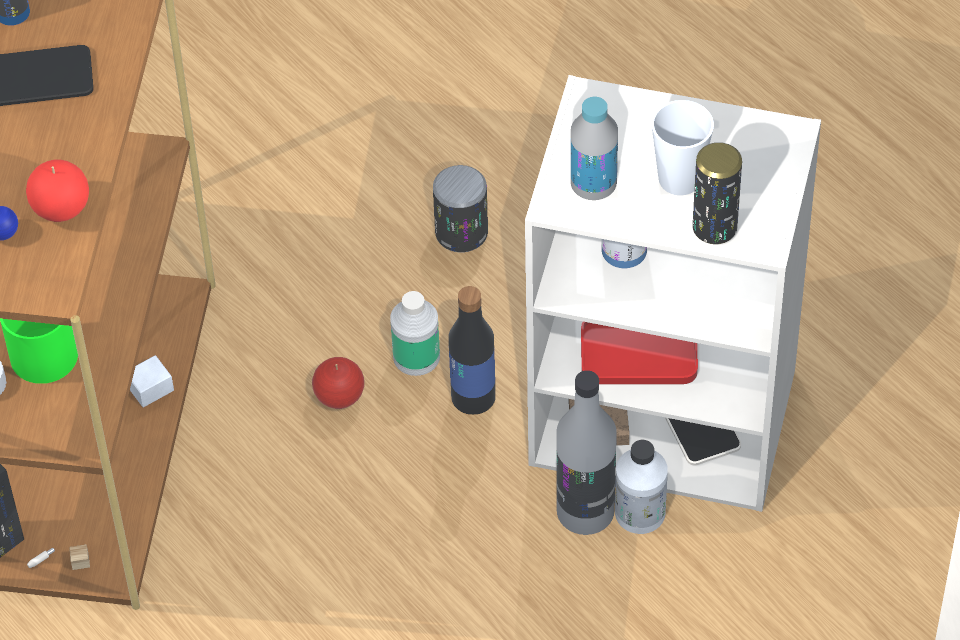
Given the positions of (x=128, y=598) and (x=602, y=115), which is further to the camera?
(x=128, y=598)

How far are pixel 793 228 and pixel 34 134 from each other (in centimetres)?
90.3

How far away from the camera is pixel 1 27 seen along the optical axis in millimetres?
3859

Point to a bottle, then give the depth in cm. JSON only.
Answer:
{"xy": [471, 356], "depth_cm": 417.4}

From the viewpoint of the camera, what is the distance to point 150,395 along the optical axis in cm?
427.3

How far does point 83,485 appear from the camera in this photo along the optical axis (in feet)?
13.827

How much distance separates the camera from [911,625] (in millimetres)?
4082

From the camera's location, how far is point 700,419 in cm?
405.1

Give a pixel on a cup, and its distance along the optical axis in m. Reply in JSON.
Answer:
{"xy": [680, 143], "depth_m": 3.819}

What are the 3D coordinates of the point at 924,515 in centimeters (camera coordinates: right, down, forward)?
(58.1, 25.6, 417.8)

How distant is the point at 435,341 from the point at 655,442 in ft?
1.065

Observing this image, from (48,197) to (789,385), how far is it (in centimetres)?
111.9

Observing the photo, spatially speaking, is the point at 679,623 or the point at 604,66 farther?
the point at 604,66

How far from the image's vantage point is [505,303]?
439.1 cm

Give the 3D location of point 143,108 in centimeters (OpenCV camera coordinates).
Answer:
(-48.5, -30.5, 460.6)

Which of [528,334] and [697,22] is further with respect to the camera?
[697,22]

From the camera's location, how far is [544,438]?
4.250 metres

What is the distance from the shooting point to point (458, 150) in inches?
179.08

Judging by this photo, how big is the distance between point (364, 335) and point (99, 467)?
0.609 m
